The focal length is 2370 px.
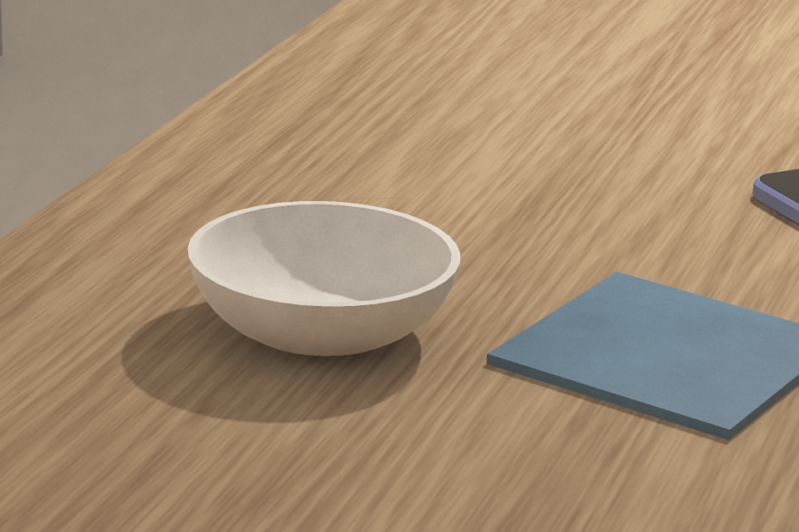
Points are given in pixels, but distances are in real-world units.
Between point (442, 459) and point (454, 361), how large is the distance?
7.0 centimetres

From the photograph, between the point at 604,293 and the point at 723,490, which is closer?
the point at 723,490

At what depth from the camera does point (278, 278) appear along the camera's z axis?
2.700ft

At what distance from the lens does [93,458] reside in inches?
27.99

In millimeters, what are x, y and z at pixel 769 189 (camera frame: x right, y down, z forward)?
(144, -30, 924)

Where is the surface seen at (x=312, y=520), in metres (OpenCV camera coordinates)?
(-0.025, 0.073, 0.681)

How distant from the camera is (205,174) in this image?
3.066 feet

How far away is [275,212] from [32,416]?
0.436ft

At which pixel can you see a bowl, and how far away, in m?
(323, 271), 0.828 m

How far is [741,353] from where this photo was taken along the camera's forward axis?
791mm

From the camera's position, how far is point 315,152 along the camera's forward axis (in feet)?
3.158

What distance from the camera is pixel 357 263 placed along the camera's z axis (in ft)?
2.717

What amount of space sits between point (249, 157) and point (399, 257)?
150 millimetres

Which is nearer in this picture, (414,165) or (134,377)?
(134,377)

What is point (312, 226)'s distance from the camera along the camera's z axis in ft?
2.726

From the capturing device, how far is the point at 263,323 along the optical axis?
75.9cm

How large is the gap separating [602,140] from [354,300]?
8.28 inches

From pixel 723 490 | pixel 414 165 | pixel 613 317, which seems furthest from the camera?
pixel 414 165
